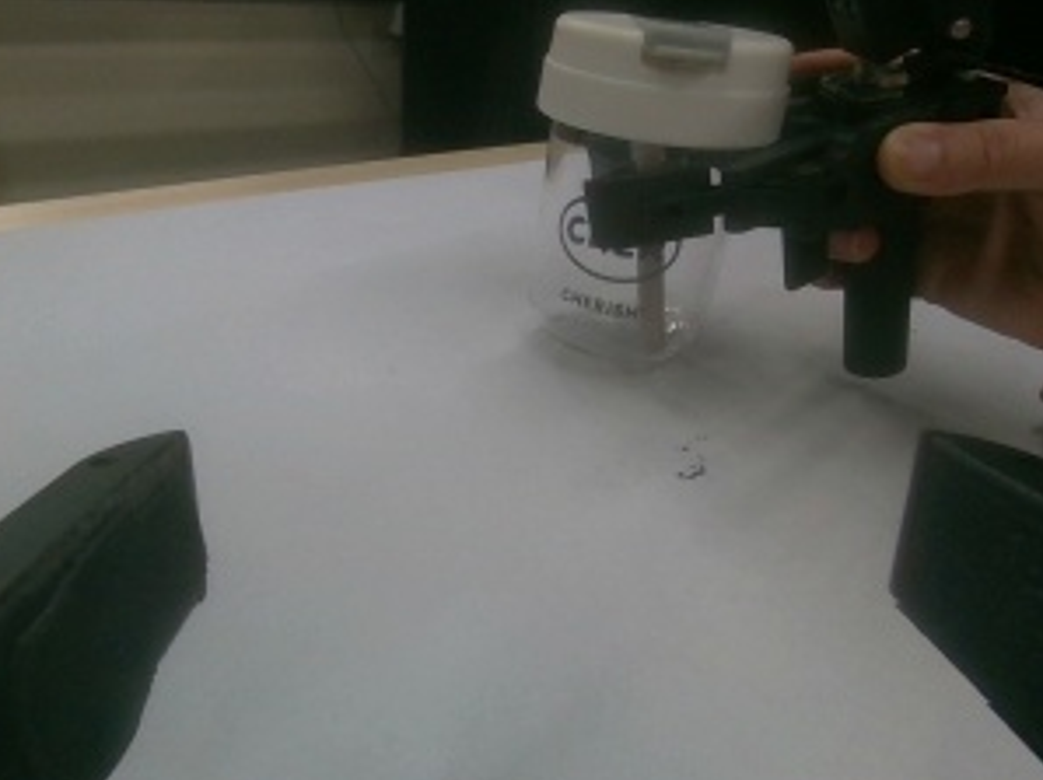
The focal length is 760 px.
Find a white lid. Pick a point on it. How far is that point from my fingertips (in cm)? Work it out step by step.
Where the fingertips would meet: pixel (534, 463), depth ≈ 11.4 cm
White lid: pixel (677, 85), depth ≈ 22.6 cm
Forward = object depth - fingertip depth = 22.6 - 11.4 = 11.2 cm
Right of the fingertips ≈ 5.3 cm
Down from the fingertips ≈ -10.6 cm
Total distance = sqrt(forward^2 + right^2 + down^2) = sqrt(11.2^2 + 5.3^2 + (-10.6)^2) = 16.3 cm
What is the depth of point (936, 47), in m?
0.23
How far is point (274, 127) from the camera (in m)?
1.62
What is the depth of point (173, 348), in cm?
28.0
